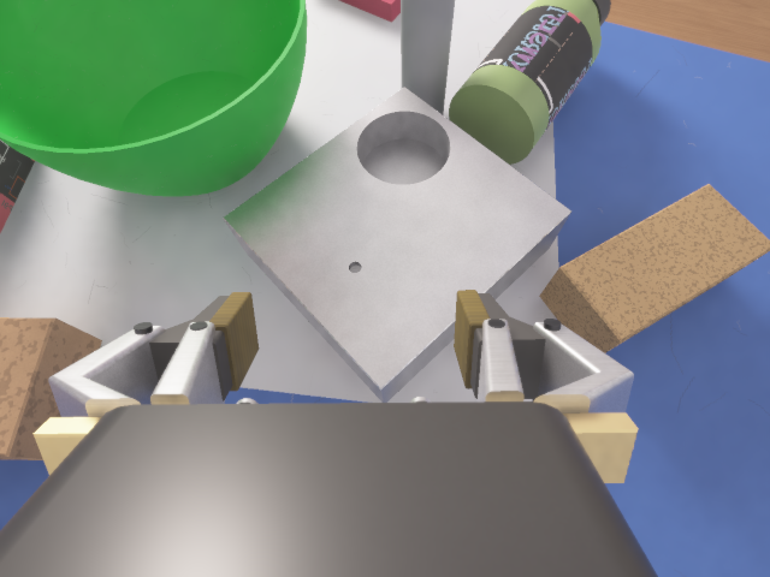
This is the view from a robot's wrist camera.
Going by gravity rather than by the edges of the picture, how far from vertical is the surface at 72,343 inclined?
Around 0°.
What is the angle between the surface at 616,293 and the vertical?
Around 90°.
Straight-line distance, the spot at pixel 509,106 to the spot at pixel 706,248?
Around 4.0 inches.
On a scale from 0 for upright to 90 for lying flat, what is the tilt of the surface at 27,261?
Around 90°.
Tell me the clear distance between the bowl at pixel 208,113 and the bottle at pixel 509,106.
Around 2.8 inches.
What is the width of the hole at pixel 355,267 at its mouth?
Around 0.2 inches.
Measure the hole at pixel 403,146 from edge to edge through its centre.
Around 1.7 inches.
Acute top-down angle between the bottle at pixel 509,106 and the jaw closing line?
Around 55°.
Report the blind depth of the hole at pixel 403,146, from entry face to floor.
Around 0.7 inches.
